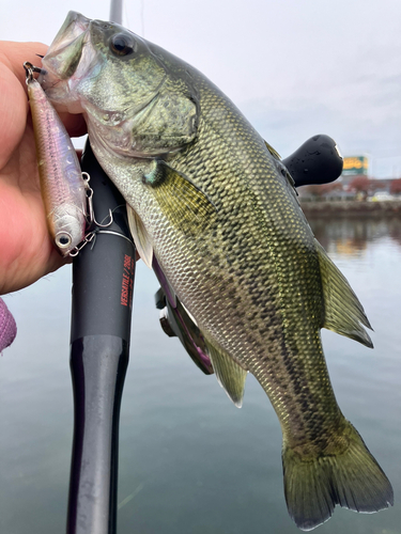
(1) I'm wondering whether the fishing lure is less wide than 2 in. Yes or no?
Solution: Yes.
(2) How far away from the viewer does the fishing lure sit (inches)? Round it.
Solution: 9 in.
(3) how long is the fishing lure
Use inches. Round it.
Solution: 3 in.
